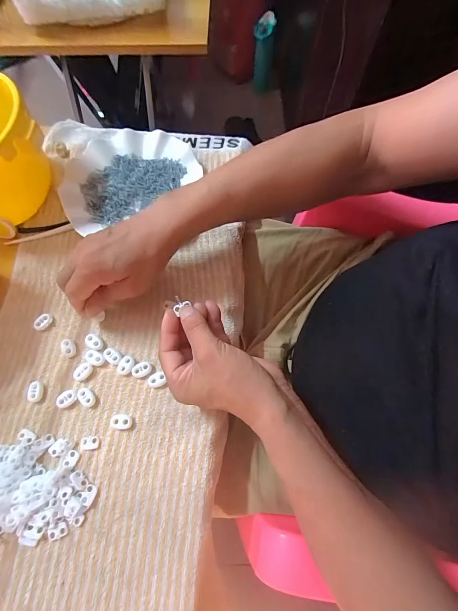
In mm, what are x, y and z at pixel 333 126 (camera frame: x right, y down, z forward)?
(101, -172, 330)

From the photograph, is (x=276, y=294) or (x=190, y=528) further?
(x=276, y=294)

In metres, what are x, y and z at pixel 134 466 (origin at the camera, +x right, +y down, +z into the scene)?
(-0.097, 0.165, 0.269)

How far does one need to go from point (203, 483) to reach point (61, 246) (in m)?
0.338

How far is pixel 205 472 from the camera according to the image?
271 mm

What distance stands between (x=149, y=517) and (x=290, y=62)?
5.048 feet

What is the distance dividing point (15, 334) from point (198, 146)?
367mm

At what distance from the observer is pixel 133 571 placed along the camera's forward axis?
0.230m

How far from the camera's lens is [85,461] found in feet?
0.873

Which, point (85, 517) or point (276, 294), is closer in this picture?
point (85, 517)

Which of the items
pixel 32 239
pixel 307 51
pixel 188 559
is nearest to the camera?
pixel 188 559

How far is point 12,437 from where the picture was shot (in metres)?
0.273

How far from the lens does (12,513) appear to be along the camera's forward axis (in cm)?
23.3

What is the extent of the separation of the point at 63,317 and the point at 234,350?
22.5cm

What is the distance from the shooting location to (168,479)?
26.3 cm

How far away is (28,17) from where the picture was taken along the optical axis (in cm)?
56.5

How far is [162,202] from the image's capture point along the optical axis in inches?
11.85

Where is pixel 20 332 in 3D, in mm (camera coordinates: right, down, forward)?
(-247, 35, 324)

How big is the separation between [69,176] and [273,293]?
32.0 centimetres

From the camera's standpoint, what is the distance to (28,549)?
23.0 cm

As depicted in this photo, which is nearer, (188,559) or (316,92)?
(188,559)

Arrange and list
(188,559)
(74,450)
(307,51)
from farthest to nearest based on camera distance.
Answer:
1. (307,51)
2. (74,450)
3. (188,559)

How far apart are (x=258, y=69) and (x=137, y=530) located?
154.0 centimetres
